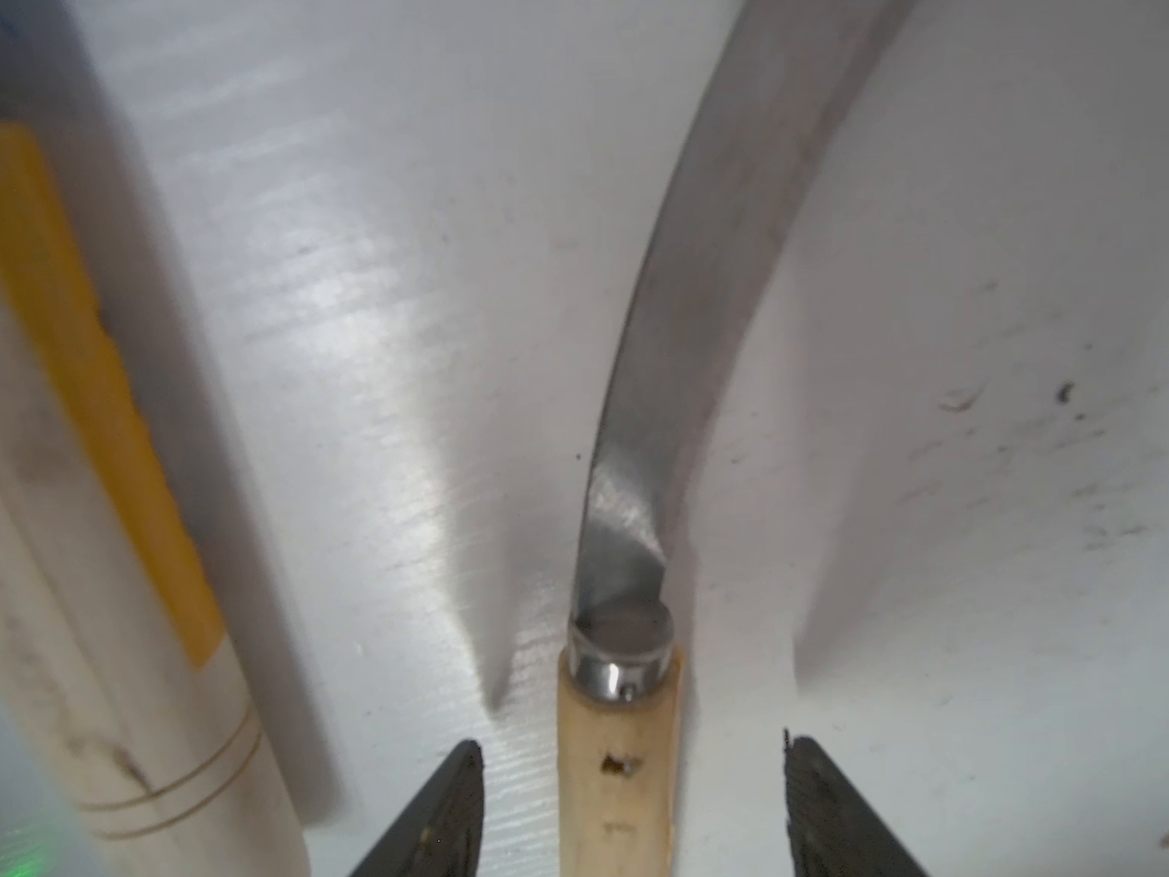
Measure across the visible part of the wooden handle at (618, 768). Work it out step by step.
Physical span: about 2.0 cm
Opposite edges: (558, 768), (677, 768)
Apparent span = 677 - 558 = 119 px
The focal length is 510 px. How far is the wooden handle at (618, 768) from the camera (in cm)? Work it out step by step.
Depth = focal length * physical span / apparent span = 510 * 2.0 / 119 = 8.6 cm
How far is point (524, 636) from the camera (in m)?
0.096
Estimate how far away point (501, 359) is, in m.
0.073
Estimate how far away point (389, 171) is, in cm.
6.2
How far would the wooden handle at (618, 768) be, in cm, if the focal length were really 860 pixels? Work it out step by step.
Depth = focal length * physical span / apparent span = 860 * 2.0 / 119 = 14.5 cm
